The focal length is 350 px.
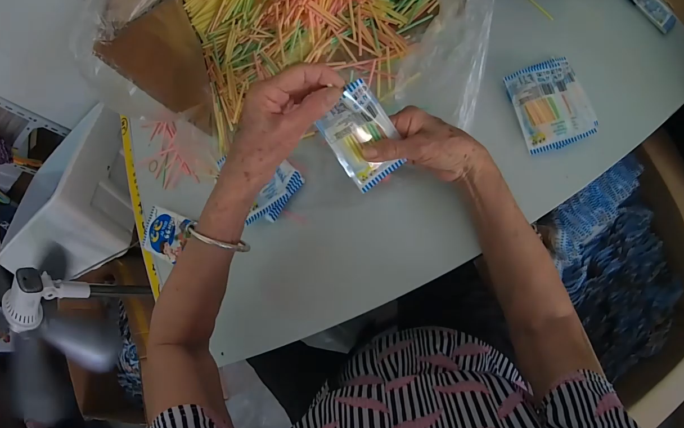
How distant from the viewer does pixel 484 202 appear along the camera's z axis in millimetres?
322

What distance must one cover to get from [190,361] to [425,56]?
42.2 cm

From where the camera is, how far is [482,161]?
0.314 meters

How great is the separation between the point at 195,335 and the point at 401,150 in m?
0.273

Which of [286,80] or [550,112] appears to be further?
[550,112]

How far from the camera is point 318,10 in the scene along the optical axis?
42.1cm

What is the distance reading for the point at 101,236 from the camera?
25.50 inches

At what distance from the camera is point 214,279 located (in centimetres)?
30.2

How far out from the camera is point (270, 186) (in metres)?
0.419

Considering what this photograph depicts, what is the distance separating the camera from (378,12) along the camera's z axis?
411mm

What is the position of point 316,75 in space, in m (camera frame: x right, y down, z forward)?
(-0.021, -0.114, 0.268)

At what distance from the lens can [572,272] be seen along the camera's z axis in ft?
1.683

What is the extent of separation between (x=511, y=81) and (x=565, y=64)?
0.097m

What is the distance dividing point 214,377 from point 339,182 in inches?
10.33

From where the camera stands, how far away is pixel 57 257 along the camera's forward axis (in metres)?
0.562

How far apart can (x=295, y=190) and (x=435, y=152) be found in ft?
0.596

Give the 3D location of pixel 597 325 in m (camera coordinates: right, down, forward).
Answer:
(0.477, 0.218, 0.488)

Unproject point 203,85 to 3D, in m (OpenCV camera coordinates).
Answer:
(-0.191, -0.175, 0.426)

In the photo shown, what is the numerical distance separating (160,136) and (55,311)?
790mm
